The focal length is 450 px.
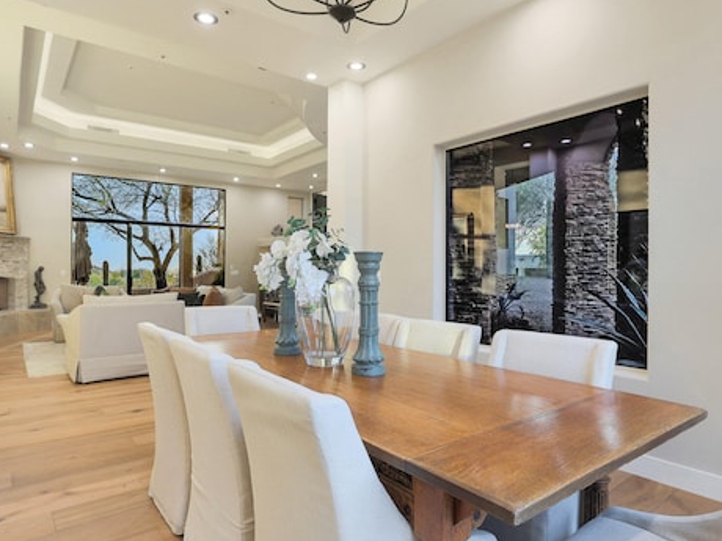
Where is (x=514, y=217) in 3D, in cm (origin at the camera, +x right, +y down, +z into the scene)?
(118, -41, 348)

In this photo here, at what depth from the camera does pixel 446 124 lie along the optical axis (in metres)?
3.76

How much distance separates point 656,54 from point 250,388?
2.80 metres

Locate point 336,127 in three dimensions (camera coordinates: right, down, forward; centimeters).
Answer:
(-24, -145, 465)

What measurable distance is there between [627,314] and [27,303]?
31.1ft

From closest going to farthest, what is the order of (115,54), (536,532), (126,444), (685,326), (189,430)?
1. (536,532)
2. (189,430)
3. (685,326)
4. (126,444)
5. (115,54)

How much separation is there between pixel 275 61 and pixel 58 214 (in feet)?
22.4

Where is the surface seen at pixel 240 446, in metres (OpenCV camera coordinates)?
(-0.39, 0.57, 1.47)

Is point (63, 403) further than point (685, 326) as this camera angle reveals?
Yes

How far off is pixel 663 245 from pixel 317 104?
4.12 meters

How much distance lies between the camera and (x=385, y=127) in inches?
172

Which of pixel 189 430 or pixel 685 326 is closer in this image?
pixel 189 430

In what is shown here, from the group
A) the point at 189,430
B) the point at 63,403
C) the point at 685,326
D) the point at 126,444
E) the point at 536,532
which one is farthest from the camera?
the point at 63,403

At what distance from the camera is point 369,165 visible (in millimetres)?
4566

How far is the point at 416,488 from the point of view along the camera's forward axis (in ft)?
3.51

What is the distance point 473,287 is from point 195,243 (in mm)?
7997

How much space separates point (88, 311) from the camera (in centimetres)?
464

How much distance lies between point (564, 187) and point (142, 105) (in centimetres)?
688

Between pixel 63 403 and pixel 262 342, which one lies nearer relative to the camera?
pixel 262 342

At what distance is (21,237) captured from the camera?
8223mm

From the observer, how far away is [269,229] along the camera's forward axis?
11.3 metres

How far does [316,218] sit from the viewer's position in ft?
6.24

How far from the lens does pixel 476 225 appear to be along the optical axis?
149 inches
